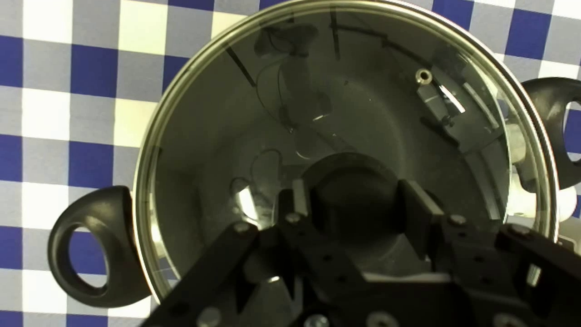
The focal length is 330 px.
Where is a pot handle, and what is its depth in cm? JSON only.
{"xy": [100, 212], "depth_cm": 22.0}
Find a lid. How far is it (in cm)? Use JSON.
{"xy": [332, 77], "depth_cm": 20.5}
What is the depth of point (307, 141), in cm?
20.9
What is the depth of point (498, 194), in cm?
19.9
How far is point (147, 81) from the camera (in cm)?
30.7
